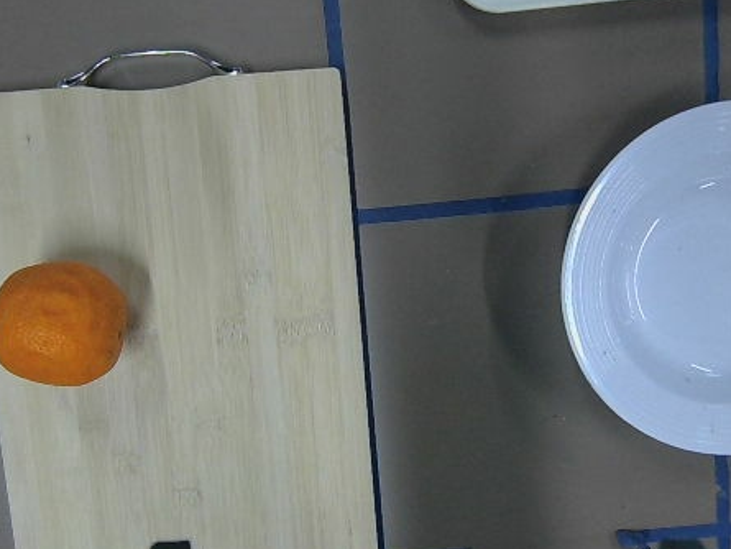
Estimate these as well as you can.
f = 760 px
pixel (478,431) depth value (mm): 515
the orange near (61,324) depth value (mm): 421
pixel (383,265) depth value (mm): 501
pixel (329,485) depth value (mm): 503
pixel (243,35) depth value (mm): 483
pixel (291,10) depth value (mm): 482
